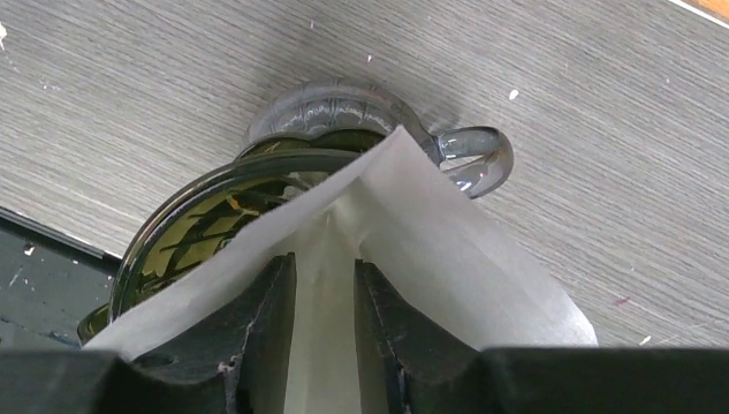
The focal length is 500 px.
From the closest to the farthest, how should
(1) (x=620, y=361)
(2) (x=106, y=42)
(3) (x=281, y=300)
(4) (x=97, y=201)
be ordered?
(1) (x=620, y=361)
(3) (x=281, y=300)
(2) (x=106, y=42)
(4) (x=97, y=201)

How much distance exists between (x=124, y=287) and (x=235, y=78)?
0.548ft

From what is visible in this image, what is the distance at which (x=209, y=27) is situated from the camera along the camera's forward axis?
258mm

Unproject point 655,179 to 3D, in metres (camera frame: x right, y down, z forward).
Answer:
(0.166, -0.016, 0.296)

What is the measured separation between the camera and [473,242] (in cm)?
14.0

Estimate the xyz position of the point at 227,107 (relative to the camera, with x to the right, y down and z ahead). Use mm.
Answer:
(-76, -55, 272)

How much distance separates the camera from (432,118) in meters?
0.279

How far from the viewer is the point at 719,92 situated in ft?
0.923

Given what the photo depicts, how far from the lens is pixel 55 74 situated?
0.858ft

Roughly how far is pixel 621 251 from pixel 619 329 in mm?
55

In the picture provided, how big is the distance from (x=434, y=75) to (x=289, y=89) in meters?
0.078

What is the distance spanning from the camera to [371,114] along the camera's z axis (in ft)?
0.805

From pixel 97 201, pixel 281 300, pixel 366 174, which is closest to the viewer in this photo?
pixel 281 300

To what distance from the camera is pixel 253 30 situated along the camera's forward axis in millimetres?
260

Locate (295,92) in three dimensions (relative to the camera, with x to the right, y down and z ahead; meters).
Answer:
(-0.037, -0.060, 0.260)

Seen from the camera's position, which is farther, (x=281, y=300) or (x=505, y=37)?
(x=505, y=37)

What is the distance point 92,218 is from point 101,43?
0.102m

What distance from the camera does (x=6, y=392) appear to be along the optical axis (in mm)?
30

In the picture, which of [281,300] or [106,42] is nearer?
[281,300]

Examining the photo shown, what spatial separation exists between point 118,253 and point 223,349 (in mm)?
255

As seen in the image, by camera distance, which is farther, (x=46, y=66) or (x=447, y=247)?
(x=46, y=66)

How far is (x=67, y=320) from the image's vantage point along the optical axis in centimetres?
30.8

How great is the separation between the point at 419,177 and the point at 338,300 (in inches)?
1.64
